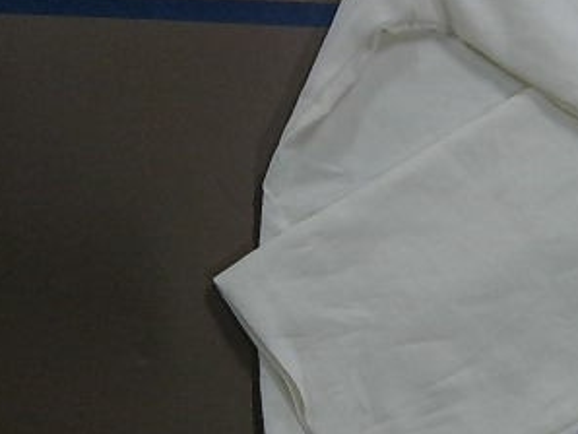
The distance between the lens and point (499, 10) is 36.0 cm.
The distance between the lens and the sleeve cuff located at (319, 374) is 32.9 cm.
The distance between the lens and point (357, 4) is 35.8 cm.
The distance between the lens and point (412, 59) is 35.5 cm.
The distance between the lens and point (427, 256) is 33.9 cm.
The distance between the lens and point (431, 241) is 34.0 cm.
